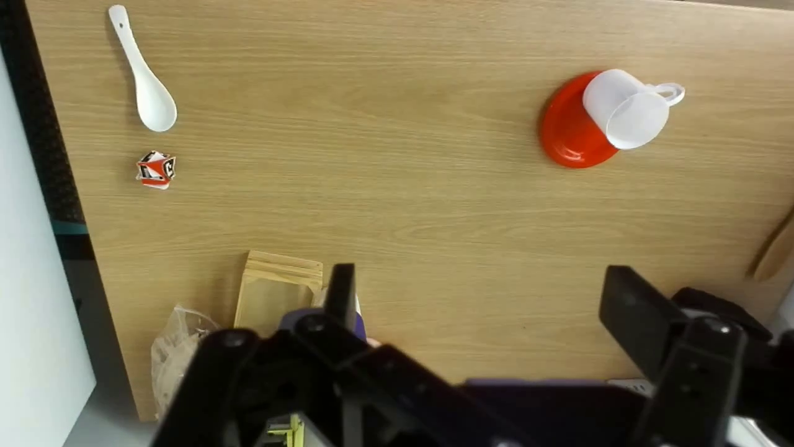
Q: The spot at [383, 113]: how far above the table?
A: Roughly 0.0 cm
